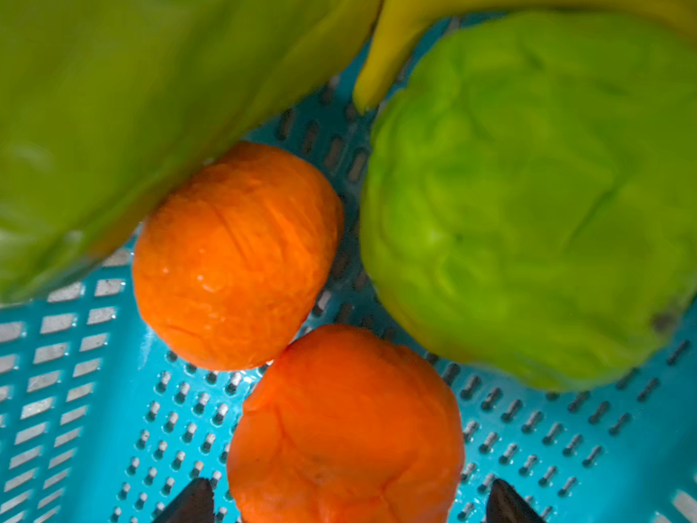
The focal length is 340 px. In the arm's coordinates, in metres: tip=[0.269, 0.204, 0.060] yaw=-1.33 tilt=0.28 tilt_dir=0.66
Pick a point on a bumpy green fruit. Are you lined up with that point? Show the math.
Bumpy green fruit: at (569, 144)
Going straight down, the gripper lands at: (350, 492)
Gap right in the image ≈ 0.035 m
Gap up in the image ≈ 0.079 m
Image right, in the arm's axes = (cos(yaw), sin(yaw)) = (cos(-1.33), sin(-1.33)) = (0.238, -0.971)
Image up, in the arm's axes = (-sin(yaw), cos(yaw)) = (0.971, 0.238)
Move = gap right × image right + gap up × image up = 0.035 × (0.238, -0.971) + 0.079 × (0.971, 0.238) = (0.085, -0.015) m
New position = tip + move = (0.269, 0.204) + (0.085, -0.015) = (0.354, 0.189) m
Distance to move = √(0.085² + (-0.015)²) = 0.086 m
Lined up (within 0.02 m)? 0.086 ≥ 0.02, so no
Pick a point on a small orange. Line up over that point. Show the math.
Small orange: at (238, 240)
Going straight down, the gripper lands at: (350, 492)
Gap right in the image ≈ -0.022 m
Gap up in the image ≈ 0.065 m
Image right, in the arm's axes = (cos(yaw), sin(yaw)) = (cos(-1.33), sin(-1.33)) = (0.238, -0.971)
Image up, in the arm's axes = (-sin(yaw), cos(yaw)) = (0.971, 0.238)
Move = gap right × image right + gap up × image up = -0.022 × (0.238, -0.971) + 0.065 × (0.971, 0.238) = (0.058, 0.037) m
New position = tip + move = (0.269, 0.204) + (0.058, 0.037) = (0.327, 0.241) m
Distance to move = √(0.058² + 0.037²) = 0.069 m
Already lined up (within 0.02 m)? 0.069 ≥ 0.02, so no
